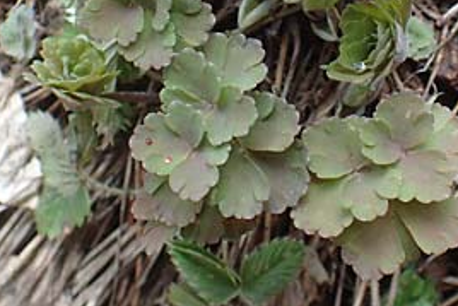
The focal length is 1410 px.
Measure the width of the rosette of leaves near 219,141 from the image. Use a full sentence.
For the rosette of leaves near 219,141, the width is 56 mm.

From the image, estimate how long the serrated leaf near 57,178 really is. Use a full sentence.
Along its longest axis, the serrated leaf near 57,178 measures 36 mm.

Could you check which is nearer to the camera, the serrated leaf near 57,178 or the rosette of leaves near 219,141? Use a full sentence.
Of the serrated leaf near 57,178 and the rosette of leaves near 219,141, the camera is closer to the rosette of leaves.

